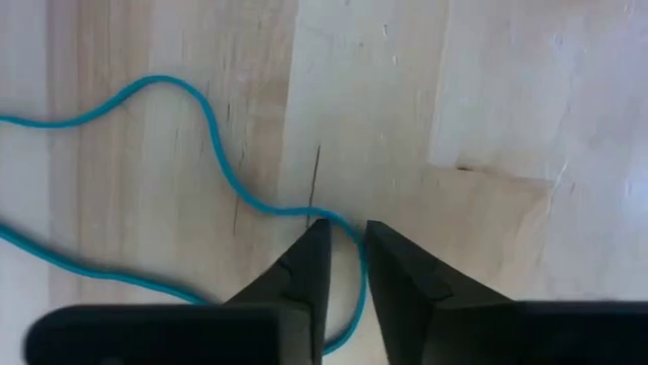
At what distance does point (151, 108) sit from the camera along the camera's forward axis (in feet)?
0.291

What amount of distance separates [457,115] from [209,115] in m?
0.067

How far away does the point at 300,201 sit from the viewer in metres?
0.092

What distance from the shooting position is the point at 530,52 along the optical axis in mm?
88

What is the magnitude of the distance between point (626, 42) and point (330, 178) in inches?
3.44

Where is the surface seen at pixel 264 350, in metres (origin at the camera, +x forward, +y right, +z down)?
(0.036, -0.006, 0.018)

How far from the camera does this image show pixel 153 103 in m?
0.088

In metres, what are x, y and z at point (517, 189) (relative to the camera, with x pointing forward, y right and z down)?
(0.093, 0.055, 0.002)

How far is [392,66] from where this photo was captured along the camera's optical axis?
0.088 metres

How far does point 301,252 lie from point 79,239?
0.217ft

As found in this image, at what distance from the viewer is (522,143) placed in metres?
0.091

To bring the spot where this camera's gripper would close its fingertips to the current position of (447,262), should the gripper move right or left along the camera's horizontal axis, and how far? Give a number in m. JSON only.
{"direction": "right", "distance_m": 0.026}

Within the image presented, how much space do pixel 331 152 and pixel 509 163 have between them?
50 millimetres

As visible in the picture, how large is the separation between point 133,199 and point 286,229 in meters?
0.044

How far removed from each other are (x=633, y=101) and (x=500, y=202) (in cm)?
4.5

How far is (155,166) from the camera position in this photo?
9.1 centimetres

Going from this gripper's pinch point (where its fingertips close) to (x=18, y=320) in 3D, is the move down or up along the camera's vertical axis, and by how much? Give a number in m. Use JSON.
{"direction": "down", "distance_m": 0.022}

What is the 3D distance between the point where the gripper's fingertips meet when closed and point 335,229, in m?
0.018

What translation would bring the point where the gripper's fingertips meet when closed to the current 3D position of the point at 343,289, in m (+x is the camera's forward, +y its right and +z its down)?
(-0.013, -0.004, 0.013)

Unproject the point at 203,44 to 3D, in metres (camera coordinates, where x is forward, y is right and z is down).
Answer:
(0.086, -0.031, -0.037)

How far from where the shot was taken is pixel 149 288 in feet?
0.311

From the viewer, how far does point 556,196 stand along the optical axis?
9.3cm
